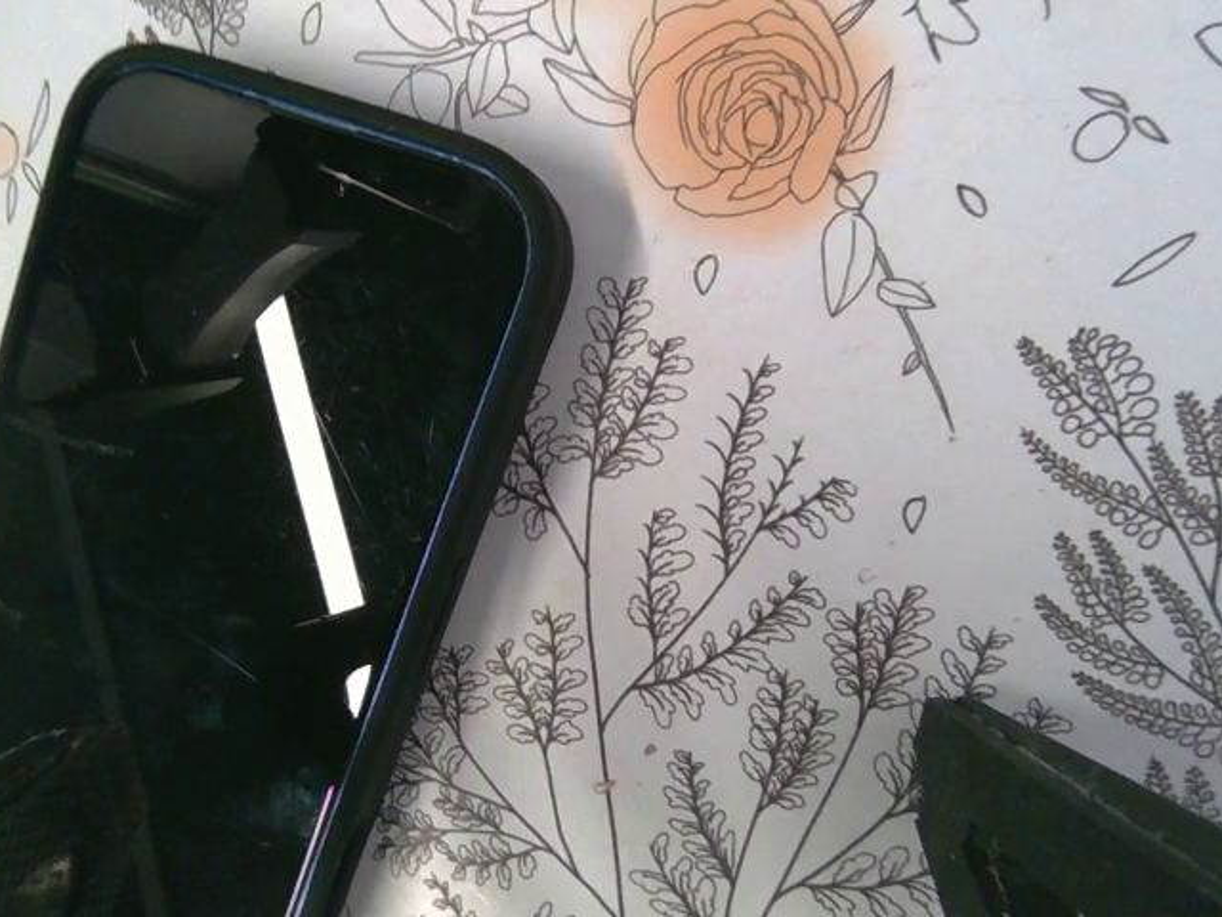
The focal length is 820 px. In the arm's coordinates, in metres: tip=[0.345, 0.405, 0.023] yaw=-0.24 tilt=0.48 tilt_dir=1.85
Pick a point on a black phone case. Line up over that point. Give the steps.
Black phone case: pixel (277, 94)
Spot straight below the gripper: (560, 717)
Offset right in the image ≈ -0.034 m
Offset up in the image ≈ 0.081 m
Image right, in the arm's axes = (cos(yaw), sin(yaw)) = (cos(-0.24), sin(-0.24)) = (0.971, -0.238)
Image up, in the arm's axes = (-sin(yaw), cos(yaw)) = (0.238, 0.971)
Move = offset right × image right + offset up × image up = -0.034 × (0.971, -0.238) + 0.081 × (0.238, 0.971) = (-0.014, 0.087) m
Target = tip + move = (0.345, 0.405) + (-0.014, 0.087) = (0.331, 0.492) m
Distance to move = √((-0.014)² + 0.087²) = 0.088 m
Lined up before moving (within 0.02 m)? 0.088 ≥ 0.02, so no
